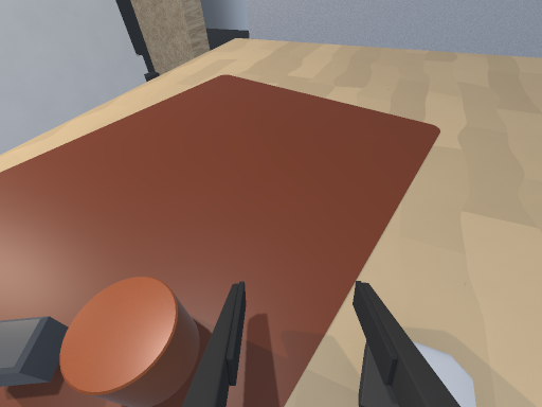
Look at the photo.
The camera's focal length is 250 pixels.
### Please tell me the depth of the cylinder as seen from the camera. Use inches. Roughly is fine. Just the number.
3

### How far is the block from the end effector fingertips? Use inches. Roughly is fine. Just the number.
4

### Give the along-axis distance from the fingertip plane to the spot at pixel 260,62. Use inches. Roughly is fine. Just the number.
12

### What left-right shift would put the TCP in line with the cylinder? Use inches. Roughly is fine.
left by 2

